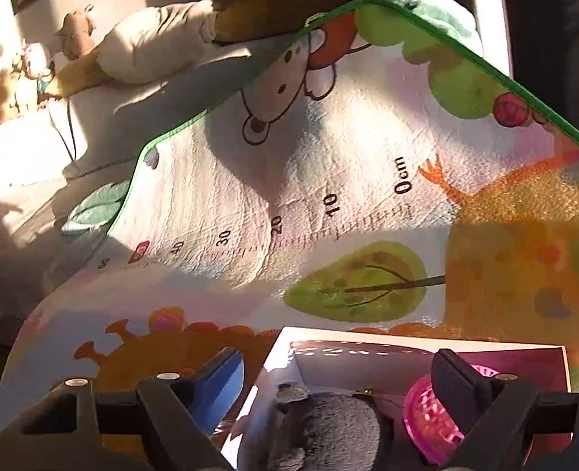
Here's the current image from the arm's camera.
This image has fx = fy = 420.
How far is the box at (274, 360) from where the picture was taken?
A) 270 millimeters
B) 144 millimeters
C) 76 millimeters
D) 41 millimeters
A

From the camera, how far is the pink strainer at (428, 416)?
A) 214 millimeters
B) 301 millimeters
A

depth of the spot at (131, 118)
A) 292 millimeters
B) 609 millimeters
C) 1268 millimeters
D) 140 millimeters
C

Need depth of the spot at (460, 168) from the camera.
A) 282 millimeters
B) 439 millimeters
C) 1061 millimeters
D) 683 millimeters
B

